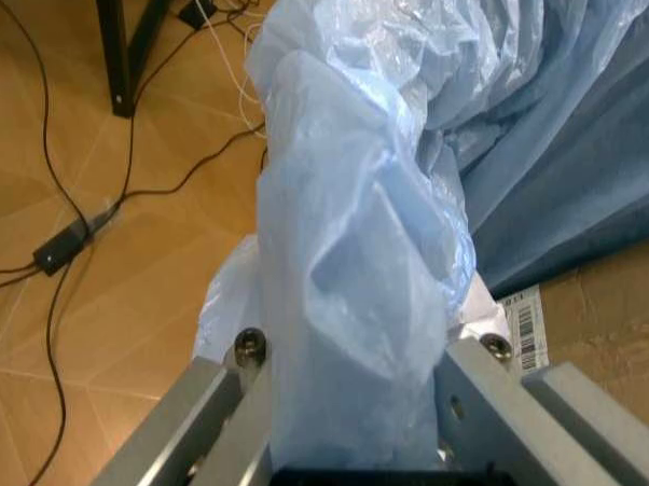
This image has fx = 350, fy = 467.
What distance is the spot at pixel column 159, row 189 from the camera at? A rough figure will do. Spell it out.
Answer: Forty-two inches.
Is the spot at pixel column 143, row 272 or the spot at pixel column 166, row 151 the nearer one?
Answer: The spot at pixel column 143, row 272.
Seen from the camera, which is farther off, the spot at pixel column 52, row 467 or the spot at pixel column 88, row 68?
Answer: The spot at pixel column 88, row 68.
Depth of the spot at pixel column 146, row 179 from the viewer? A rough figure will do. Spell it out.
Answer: Forty-two inches.
